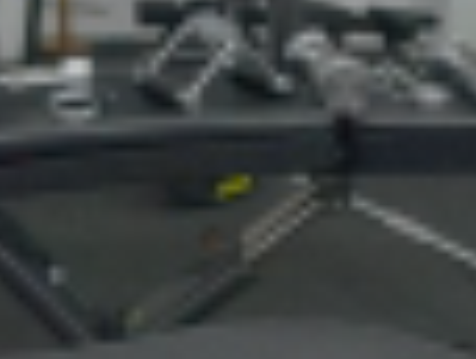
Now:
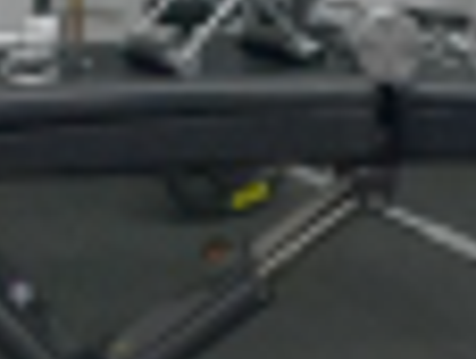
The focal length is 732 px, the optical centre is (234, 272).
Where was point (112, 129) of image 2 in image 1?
[139, 153]
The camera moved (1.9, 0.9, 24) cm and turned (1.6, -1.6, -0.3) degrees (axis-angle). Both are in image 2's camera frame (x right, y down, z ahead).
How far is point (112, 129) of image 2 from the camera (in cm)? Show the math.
In image 1: (139, 153)
Lens distortion: small
With the camera's turn undone = (139, 153) rotated by (-1.6, 1.6, 0.3) degrees = (161, 174)
Shift in x = 161 - 112 = 49 px
Pixels from centre = 161 - 234 = -73 px
Depth = (focal length · move right - pixels from centre · move ahead) / shift = (732 · 1.9 - (-73) · 24) / 49 = (1390.8 - (-1752)) / 49 = 3142.8 / 49 = 64.1 cm
